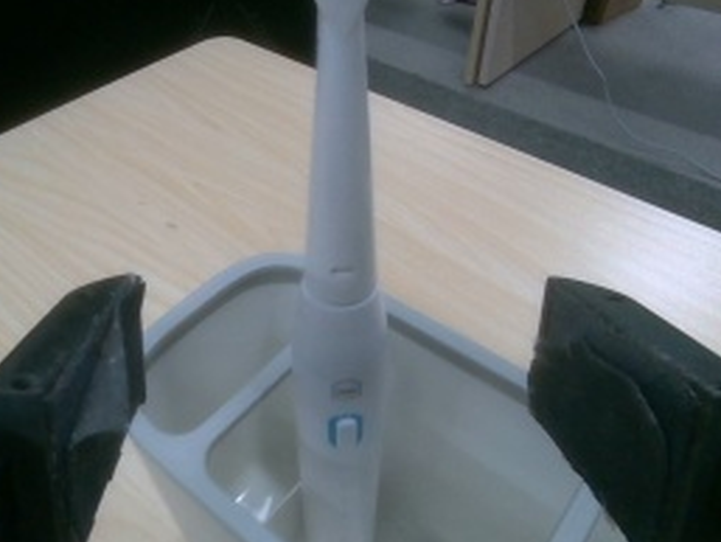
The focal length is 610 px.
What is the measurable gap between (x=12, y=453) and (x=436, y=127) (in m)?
0.42

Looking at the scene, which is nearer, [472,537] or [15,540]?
[15,540]

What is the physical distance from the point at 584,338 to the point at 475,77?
71.79 inches

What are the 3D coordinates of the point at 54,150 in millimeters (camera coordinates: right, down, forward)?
(-224, -89, 422)

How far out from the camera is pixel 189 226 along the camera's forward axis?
368 mm

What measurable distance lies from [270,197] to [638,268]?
21.7 cm

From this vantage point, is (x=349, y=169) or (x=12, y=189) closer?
(x=349, y=169)

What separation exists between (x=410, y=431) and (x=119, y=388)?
0.437 feet

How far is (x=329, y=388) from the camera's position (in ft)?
0.47

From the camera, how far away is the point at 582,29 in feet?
6.75

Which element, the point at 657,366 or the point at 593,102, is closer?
the point at 657,366

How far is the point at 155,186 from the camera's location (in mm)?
393

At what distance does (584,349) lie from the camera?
8.9 cm

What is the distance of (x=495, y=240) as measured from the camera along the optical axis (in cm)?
36.8

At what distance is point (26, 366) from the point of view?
0.214ft

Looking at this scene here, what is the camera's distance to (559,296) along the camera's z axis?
0.10m

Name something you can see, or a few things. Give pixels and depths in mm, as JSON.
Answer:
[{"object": "toothbrush", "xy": [338, 358], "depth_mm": 137}]

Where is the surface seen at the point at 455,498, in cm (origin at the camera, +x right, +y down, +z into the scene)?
(3.1, 7.6, 20.9)
